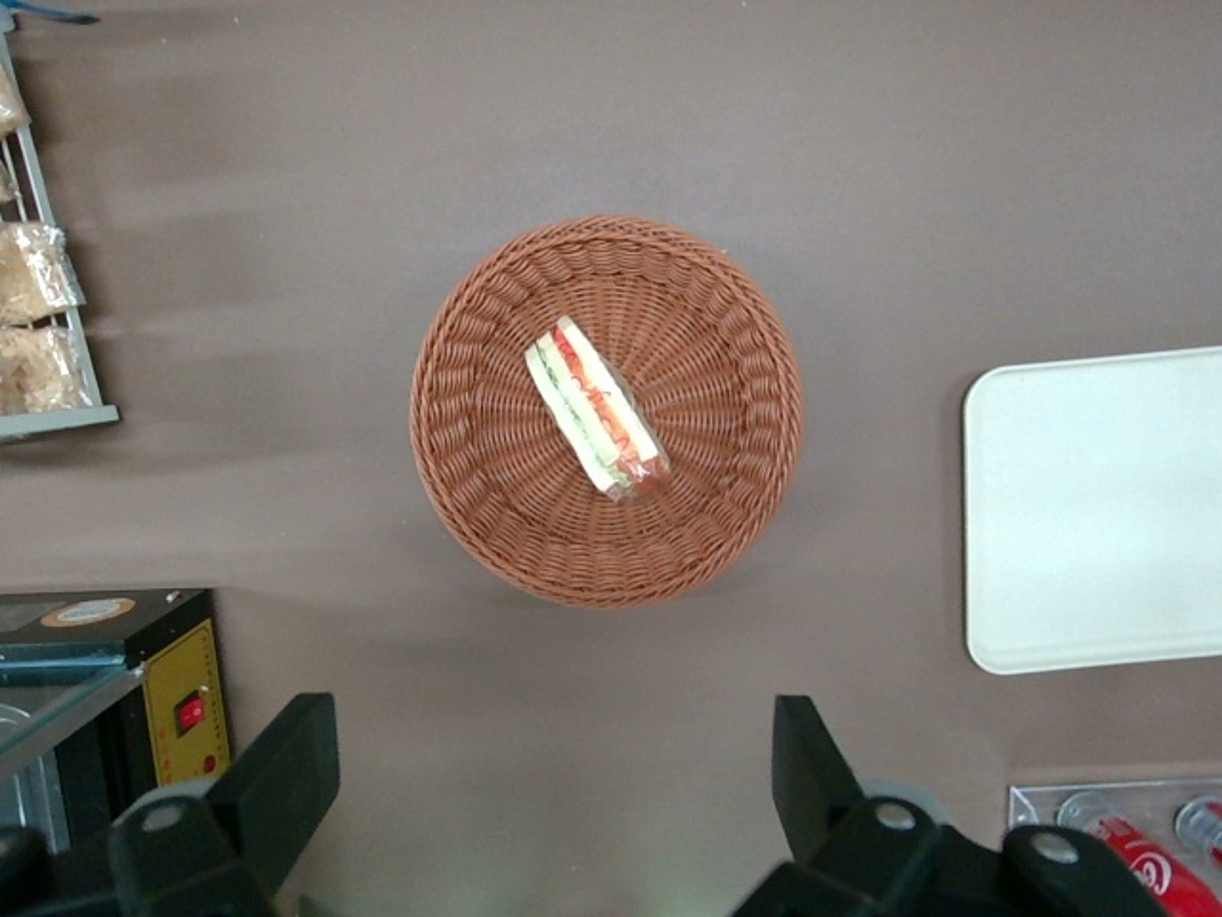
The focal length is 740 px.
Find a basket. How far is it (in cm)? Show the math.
Location: (478, 488)
Edges: (468, 550), (745, 273)
Apparent span = sqrt((745 - 468)^2 + (550 - 273)^2) = 392 px
Real span ≈ 29.4 cm
Depth = focal length * real span / apparent span = 740 * 29.4 / 392 = 55.5 cm
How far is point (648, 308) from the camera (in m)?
0.58
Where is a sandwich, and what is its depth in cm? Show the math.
Location: (594, 409)
Edges: (562, 427), (623, 390)
Apparent span = sqrt((623 - 562)^2 + (427 - 390)^2) = 71 px
Real span ≈ 4.9 cm
Depth = focal length * real span / apparent span = 740 * 4.9 / 71 = 51.1 cm
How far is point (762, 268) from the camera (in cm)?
59.1
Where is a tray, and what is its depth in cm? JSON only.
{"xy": [1098, 507], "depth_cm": 62.2}
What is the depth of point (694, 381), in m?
0.59
